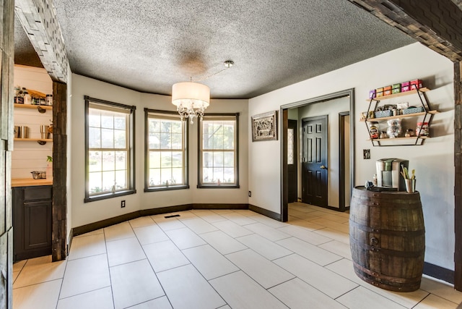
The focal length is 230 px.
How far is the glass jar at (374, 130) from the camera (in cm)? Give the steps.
Endpoints: (372, 122), (375, 139)
Actual size ≈ 20.8 cm
Size in pixels = √((375 − 372)² + (139 − 122)²) = 17 px
Distance = focal length × actual size ÷ size in pixels = 230 × 20.8 ÷ 17 = 281.4 cm
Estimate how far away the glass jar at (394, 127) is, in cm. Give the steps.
Endpoints: (394, 119), (394, 138)
Actual size ≈ 21.6 cm
Size in pixels = 138 − 119 = 19 px
Distance = focal length × actual size ÷ size in pixels = 230 × 21.6 ÷ 19 = 261.5 cm
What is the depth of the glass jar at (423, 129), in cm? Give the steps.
Endpoints: (422, 122), (422, 136)
Actual size ≈ 14.5 cm
Size in pixels = 136 − 122 = 14 px
Distance = focal length × actual size ÷ size in pixels = 230 × 14.5 ÷ 14 = 238.2 cm
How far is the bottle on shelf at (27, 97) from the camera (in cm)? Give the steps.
Endpoints: (26, 90), (27, 104)
Actual size ≈ 18.8 cm
Size in pixels = √((27 − 26)² + (104 − 90)²) = 14 px
Distance = focal length × actual size ÷ size in pixels = 230 × 18.8 ÷ 14 = 308.9 cm
